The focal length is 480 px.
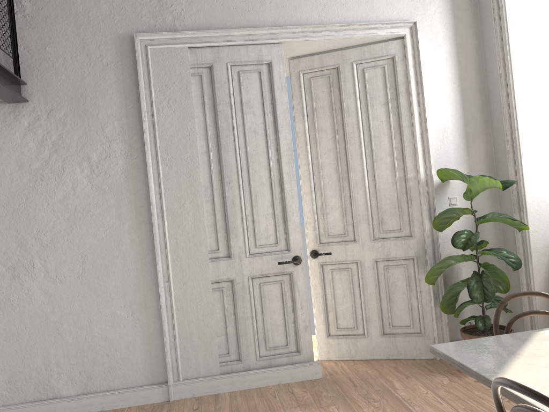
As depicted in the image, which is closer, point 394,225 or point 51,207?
point 51,207

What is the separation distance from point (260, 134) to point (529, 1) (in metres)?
2.46

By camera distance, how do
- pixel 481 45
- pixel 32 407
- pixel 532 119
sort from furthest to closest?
pixel 481 45 > pixel 532 119 > pixel 32 407

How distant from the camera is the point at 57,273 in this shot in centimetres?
371

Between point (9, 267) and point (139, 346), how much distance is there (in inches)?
45.9

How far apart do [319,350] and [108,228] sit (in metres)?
2.17

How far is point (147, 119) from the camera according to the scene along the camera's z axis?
12.5 feet

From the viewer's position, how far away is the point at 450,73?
418 centimetres

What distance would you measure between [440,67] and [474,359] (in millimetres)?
3083

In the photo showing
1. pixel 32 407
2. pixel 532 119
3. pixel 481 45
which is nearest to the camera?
pixel 32 407

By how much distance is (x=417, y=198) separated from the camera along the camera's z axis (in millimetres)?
4136

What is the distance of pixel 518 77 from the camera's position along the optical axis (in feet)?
12.7

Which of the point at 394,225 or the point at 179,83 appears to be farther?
the point at 394,225

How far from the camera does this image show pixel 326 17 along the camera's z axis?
159 inches

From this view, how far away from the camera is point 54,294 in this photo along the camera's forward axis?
370 cm

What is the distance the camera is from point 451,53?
4186mm

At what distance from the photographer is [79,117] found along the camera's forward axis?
3.75m

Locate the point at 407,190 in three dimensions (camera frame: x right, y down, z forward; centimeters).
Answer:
(117, -17, 417)

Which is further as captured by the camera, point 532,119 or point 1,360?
point 532,119

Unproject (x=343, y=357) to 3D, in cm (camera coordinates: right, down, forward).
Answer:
(63, 134, 434)

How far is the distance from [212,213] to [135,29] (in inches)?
63.0

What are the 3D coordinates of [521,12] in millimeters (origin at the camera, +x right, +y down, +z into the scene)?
(2016, -1616, 3883)

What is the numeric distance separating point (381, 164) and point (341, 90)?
765mm
